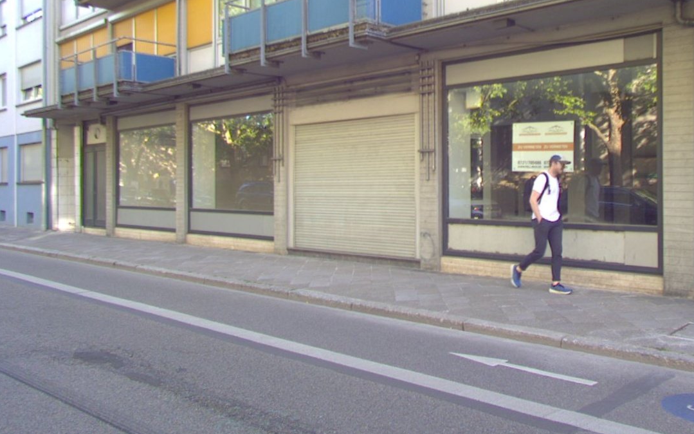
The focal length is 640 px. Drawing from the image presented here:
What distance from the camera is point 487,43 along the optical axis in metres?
9.46

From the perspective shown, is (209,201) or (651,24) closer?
(651,24)

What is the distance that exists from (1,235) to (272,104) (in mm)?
13809

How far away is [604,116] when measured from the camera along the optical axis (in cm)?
1416

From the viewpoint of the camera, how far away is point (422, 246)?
10.5 m

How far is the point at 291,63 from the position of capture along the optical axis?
37.6 ft

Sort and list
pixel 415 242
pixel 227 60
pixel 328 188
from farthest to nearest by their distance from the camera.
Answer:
pixel 227 60, pixel 328 188, pixel 415 242

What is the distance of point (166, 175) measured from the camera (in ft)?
66.3

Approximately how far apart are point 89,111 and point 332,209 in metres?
10.4

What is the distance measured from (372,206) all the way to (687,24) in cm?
593

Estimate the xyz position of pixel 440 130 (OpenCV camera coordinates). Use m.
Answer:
(1.53, -1.37, 10.29)

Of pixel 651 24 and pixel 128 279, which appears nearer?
pixel 651 24

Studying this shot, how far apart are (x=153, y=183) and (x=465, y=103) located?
12.2 metres

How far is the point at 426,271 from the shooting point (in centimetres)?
1050

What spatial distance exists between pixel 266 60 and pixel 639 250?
6.91 meters

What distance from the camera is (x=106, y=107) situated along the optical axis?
1770cm

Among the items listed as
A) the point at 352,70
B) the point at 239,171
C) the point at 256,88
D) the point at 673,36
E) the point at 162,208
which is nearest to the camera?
the point at 673,36

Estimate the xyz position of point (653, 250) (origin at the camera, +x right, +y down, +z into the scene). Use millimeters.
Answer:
(3910, 425, 7900)

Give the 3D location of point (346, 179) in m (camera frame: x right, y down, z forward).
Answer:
(0.01, -0.68, 12.07)

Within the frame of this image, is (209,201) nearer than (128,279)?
No

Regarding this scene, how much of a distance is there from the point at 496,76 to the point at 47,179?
17951 millimetres

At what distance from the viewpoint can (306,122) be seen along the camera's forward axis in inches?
504

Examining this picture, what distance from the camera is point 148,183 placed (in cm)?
1982
